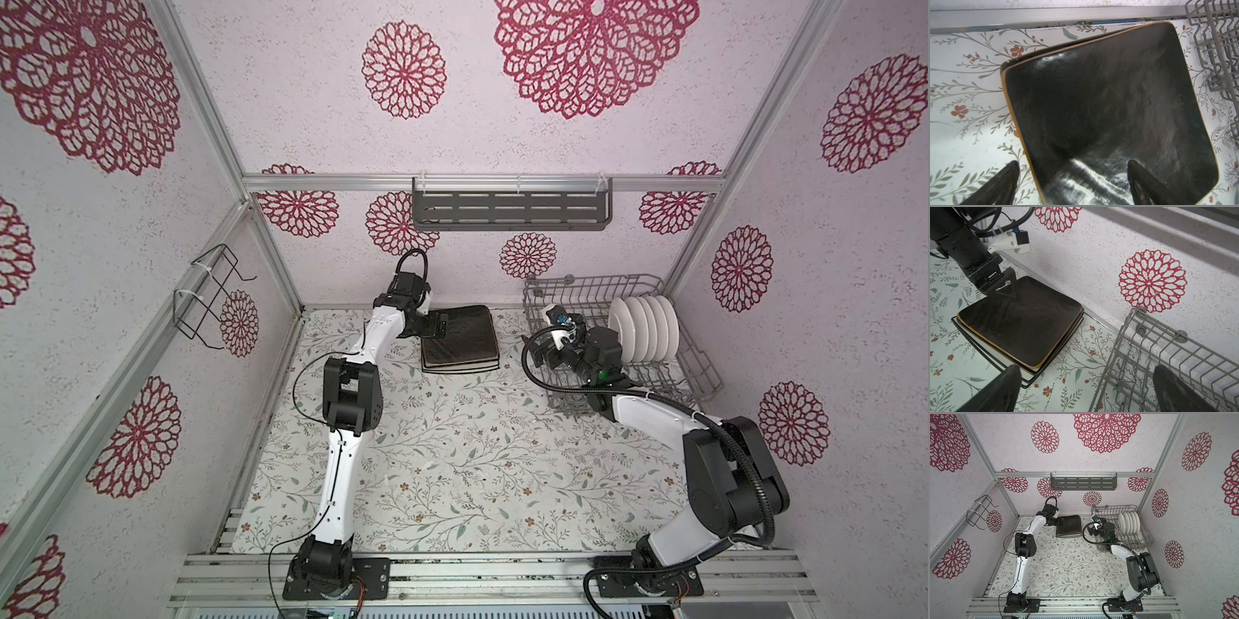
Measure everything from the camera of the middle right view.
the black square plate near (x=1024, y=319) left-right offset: 14.3 cm to the left.
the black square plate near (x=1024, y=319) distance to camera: 31.7 cm.
